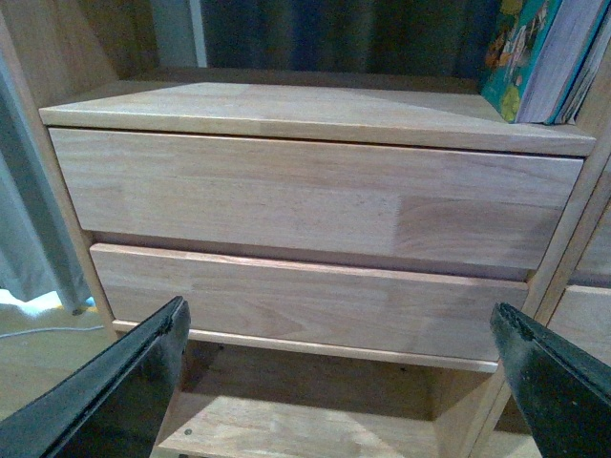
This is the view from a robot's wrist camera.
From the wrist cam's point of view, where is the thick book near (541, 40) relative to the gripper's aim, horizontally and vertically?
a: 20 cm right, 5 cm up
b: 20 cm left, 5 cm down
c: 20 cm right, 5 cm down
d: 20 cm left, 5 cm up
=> a
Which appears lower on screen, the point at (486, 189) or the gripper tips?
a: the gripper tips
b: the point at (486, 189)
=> a
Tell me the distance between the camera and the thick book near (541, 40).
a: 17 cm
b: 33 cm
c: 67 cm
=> b
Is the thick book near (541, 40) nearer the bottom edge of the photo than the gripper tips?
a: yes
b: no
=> b
